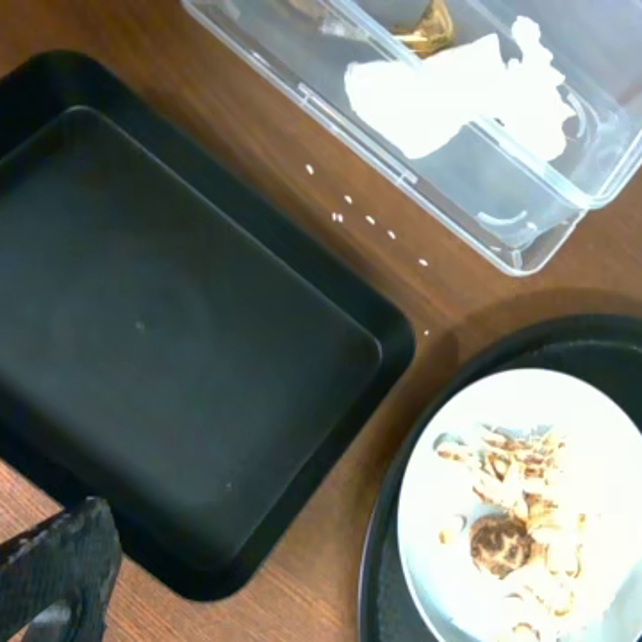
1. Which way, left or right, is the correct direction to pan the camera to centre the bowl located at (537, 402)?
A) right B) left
A
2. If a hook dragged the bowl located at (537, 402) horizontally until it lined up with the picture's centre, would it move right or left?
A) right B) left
B
